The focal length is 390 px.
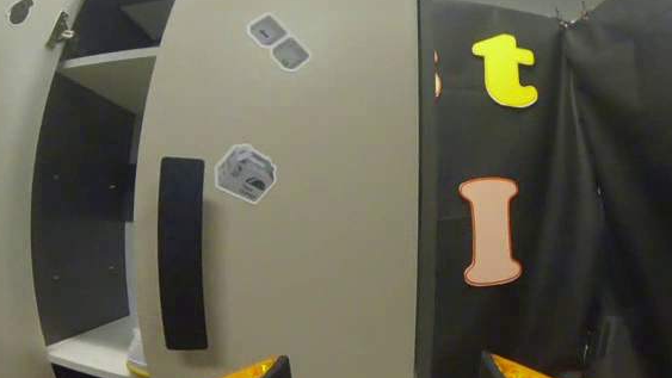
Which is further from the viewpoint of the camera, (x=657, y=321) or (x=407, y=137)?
(x=657, y=321)

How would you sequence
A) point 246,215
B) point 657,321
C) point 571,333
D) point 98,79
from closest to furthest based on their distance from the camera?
point 246,215
point 98,79
point 657,321
point 571,333

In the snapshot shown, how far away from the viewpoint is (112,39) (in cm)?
52.1

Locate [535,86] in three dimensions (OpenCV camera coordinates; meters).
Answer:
(0.596, -0.364, 1.010)

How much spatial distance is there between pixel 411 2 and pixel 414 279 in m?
0.356

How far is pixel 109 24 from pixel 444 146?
2.831 ft

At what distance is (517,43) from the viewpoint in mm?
1031

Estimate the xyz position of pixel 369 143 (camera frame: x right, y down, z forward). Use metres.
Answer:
(0.033, -0.051, 0.375)

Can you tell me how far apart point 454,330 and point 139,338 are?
0.829 m

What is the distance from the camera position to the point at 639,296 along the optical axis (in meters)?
0.701

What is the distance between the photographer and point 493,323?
937 mm

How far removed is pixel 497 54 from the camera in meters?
1.028

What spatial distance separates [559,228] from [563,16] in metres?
0.857

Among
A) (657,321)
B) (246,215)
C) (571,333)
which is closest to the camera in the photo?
(246,215)

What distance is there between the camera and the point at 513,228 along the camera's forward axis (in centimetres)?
96.1

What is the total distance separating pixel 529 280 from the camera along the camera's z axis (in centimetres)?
94.6

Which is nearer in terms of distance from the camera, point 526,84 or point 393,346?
point 393,346

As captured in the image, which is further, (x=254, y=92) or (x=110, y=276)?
(x=110, y=276)

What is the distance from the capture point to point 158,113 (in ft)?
1.175

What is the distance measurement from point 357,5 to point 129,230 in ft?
1.900

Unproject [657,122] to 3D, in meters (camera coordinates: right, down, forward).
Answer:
(0.714, -0.183, 0.623)

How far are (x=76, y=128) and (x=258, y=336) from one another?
447 millimetres

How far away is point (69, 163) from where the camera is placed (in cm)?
47.7
